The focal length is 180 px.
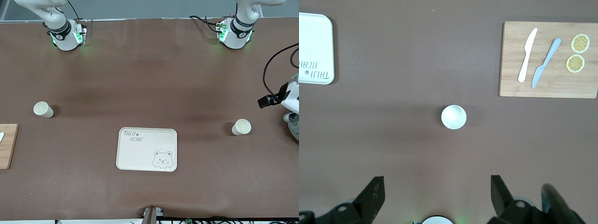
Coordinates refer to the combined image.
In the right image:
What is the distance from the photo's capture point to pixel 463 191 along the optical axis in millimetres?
692

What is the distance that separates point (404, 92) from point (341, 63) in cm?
23.2

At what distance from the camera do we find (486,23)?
0.581 meters

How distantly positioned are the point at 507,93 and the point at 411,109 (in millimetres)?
335

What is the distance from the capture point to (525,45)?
1.916ft

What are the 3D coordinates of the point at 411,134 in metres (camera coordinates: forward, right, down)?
(0.651, -0.136, 0.079)

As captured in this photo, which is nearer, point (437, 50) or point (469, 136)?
point (437, 50)

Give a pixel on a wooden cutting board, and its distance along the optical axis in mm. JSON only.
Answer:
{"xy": [548, 61], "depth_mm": 593}

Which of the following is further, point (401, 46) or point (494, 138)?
point (494, 138)

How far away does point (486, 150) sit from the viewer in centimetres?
66.2

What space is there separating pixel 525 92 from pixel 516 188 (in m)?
0.367

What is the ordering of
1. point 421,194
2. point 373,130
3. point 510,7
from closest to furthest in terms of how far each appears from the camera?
point 510,7 < point 373,130 < point 421,194

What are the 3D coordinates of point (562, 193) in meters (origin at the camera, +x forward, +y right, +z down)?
(0.694, 0.439, 0.313)

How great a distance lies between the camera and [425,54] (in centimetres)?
60.0

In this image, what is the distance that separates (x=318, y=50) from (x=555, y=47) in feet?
2.549

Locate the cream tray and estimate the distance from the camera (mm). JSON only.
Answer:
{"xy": [316, 46], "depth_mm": 587}

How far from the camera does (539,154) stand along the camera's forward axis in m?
0.664

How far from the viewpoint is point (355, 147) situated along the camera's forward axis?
65.9 centimetres

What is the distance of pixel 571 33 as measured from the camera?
1.895 feet
